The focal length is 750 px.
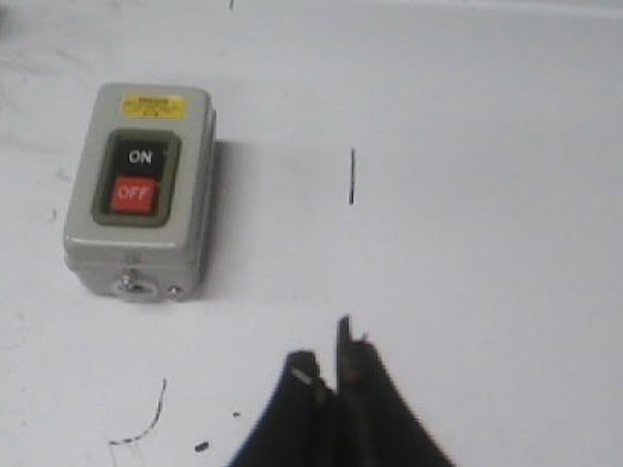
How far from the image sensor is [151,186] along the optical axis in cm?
33.5

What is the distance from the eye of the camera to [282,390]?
9.8 cm

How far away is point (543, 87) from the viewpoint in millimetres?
450

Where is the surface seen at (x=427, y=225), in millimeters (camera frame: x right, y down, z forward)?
(61, -4, 395)

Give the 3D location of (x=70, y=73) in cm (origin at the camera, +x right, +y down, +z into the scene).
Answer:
(-14.0, -9.3, 43.7)

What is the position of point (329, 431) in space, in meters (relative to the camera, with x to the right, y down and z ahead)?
(0.002, 0.024, 0.092)

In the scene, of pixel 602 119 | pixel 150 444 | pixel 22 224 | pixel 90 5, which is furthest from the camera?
pixel 90 5

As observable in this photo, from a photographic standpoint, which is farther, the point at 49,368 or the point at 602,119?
the point at 602,119

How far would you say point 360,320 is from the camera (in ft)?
1.199

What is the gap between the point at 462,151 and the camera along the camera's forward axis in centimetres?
42.2

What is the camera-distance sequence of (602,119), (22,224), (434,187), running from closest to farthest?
(22,224), (434,187), (602,119)

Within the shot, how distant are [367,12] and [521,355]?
0.786 feet

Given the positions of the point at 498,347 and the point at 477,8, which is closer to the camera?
the point at 498,347

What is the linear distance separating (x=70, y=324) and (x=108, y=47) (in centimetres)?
18.0

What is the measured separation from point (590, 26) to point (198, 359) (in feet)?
1.072

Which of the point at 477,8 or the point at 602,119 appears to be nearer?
the point at 602,119

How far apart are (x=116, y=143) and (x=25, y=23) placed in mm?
162

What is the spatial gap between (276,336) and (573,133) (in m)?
0.213

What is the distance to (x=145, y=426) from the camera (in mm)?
334

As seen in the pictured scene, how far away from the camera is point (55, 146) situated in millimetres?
409

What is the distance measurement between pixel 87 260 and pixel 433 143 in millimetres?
201

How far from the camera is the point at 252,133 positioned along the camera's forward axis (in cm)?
42.1

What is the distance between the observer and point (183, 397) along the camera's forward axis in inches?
13.45
